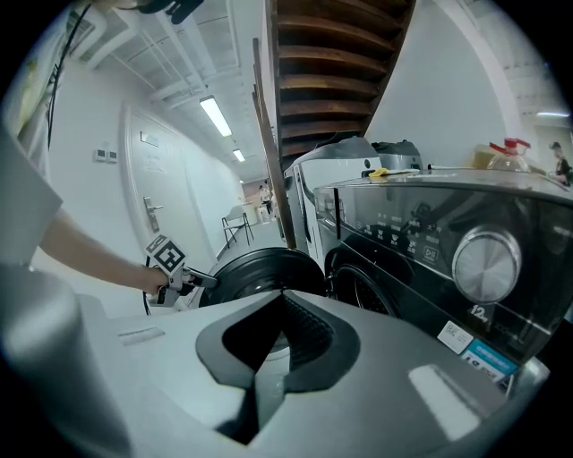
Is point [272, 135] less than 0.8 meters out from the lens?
No.
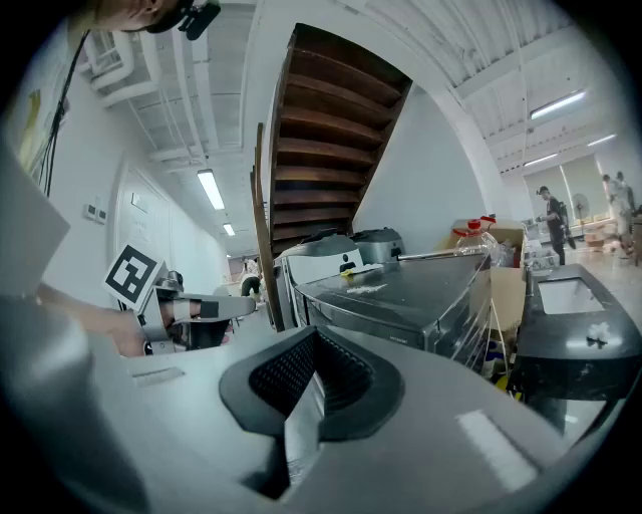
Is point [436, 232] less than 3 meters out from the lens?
Yes.
